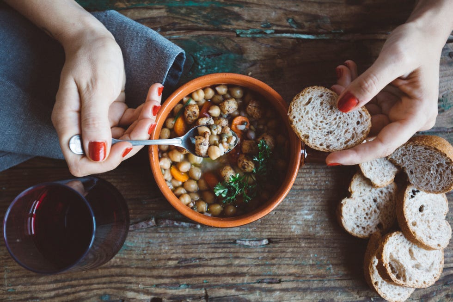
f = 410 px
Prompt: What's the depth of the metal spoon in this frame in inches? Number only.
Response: 16

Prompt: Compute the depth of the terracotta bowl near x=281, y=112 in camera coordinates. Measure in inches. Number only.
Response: 17

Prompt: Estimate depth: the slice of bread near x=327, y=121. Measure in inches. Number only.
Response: 16

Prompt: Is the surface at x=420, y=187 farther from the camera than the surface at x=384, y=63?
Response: yes

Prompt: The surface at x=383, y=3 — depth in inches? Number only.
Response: 18

